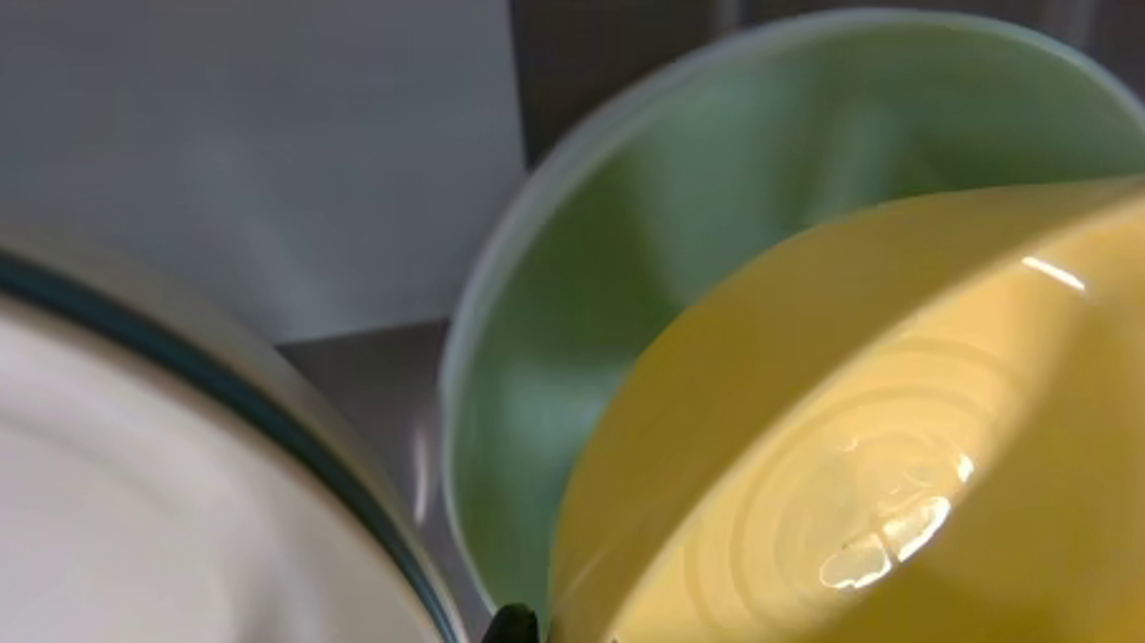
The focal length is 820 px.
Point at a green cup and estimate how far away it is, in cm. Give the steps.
Location: (843, 112)
Edges: (444, 457), (1033, 33)
Apparent size = sqrt((1033 - 444)**2 + (457 - 33)**2) = 726 px
Real size ~ 14.9 cm
Depth = focal length * real size / apparent size = 820 * 14.9 / 726 = 16.8 cm
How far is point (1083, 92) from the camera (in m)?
0.170
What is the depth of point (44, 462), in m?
0.144
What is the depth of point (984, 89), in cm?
16.6
